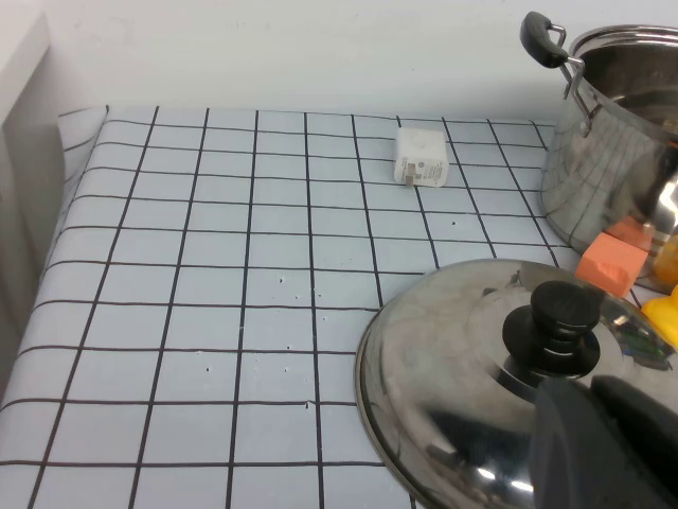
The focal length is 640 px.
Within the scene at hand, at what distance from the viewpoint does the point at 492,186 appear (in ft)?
1.912

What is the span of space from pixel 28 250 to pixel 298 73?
1.135 feet

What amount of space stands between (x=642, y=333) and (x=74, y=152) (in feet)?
1.628

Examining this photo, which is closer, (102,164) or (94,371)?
(94,371)

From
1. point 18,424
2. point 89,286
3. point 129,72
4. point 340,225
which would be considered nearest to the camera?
point 18,424

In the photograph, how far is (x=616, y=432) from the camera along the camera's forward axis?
0.089 m

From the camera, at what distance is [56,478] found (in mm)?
324

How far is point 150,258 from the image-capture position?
0.459m

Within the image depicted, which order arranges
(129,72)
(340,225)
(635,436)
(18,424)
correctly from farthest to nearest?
(129,72) > (340,225) > (18,424) > (635,436)

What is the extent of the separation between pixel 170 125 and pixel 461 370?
15.36 inches

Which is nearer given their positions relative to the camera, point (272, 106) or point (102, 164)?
point (102, 164)

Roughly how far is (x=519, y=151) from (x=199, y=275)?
35.8 cm

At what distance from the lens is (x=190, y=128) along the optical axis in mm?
606

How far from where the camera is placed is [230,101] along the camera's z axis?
2.104ft

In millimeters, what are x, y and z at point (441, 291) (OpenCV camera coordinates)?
(69, 18, 414)

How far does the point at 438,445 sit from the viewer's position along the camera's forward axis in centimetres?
32.7

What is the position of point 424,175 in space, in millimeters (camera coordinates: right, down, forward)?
(79, -77, 562)

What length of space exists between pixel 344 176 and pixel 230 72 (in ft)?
0.534

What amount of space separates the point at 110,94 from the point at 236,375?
1.215 feet

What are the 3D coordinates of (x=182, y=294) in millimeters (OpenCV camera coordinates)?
(-103, 21, 434)

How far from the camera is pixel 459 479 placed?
1.046 feet

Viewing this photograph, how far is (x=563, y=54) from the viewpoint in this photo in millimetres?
455

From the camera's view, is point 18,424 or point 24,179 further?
point 24,179
